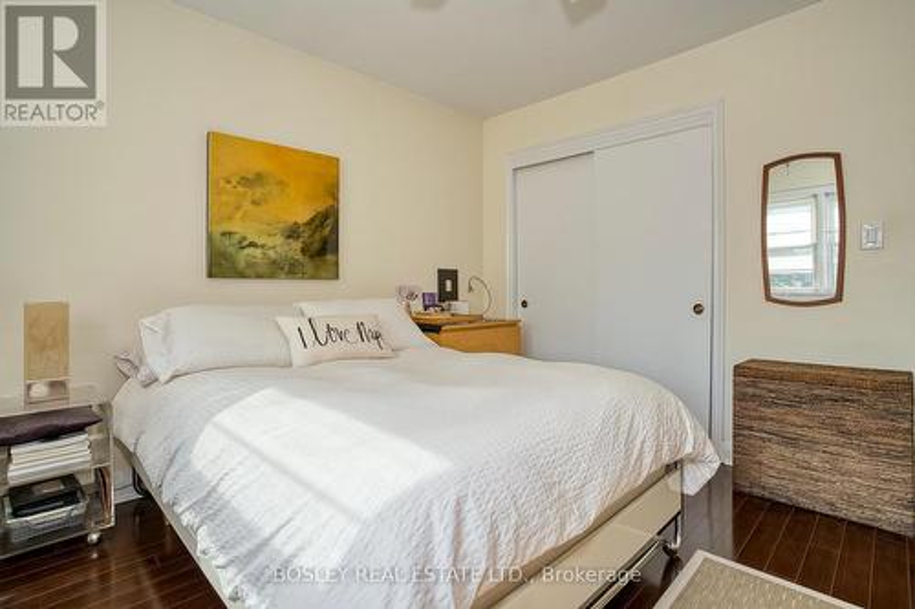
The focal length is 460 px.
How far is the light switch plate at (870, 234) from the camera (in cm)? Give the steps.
Opposite edges: (871, 222), (871, 250)
True size ≈ 13.5 cm
Size in pixels = 250 - 222 = 28 px
Distance = focal length * true size / size in pixels = 460 * 13.5 / 28 = 221.8 cm
